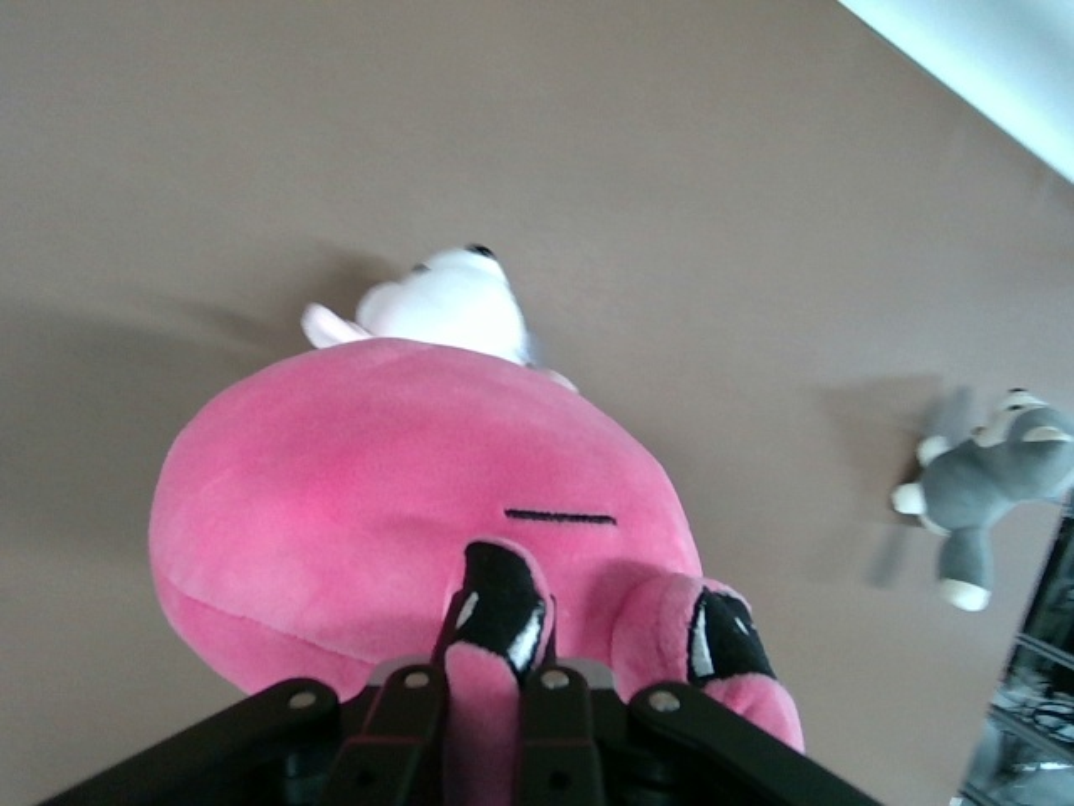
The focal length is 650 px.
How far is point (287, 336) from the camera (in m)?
0.483
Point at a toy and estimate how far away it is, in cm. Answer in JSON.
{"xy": [371, 479], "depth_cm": 17.6}
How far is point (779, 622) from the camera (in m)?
0.784
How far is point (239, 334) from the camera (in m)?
0.468
